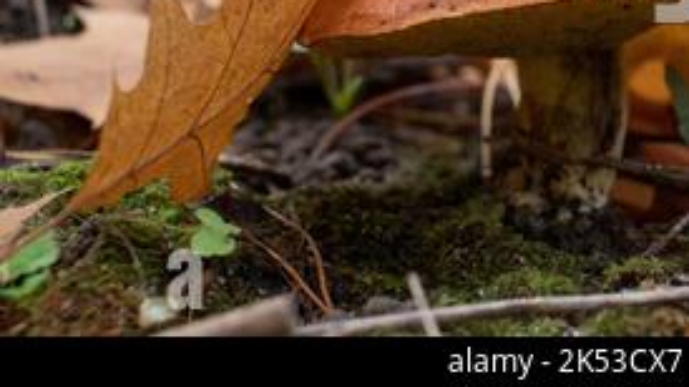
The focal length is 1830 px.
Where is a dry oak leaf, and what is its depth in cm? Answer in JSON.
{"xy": [240, 28], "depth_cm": 32.0}
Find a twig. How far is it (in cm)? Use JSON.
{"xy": [614, 297], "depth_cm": 29.9}
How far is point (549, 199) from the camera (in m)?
0.370
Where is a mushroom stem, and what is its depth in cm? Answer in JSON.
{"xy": [572, 124], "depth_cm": 37.4}
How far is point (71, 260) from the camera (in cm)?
31.5
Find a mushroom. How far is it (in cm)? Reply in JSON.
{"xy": [579, 8], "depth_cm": 32.3}
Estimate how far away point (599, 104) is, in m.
0.377
